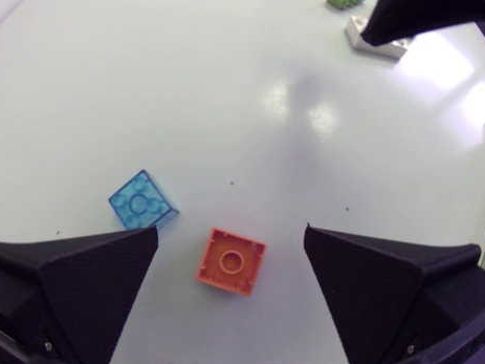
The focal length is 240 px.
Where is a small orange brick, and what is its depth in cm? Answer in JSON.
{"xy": [232, 260], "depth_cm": 12.4}
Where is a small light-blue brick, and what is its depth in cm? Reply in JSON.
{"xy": [140, 204], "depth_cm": 13.3}
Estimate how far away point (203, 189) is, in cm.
15.3
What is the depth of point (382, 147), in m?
0.159
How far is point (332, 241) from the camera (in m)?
0.086
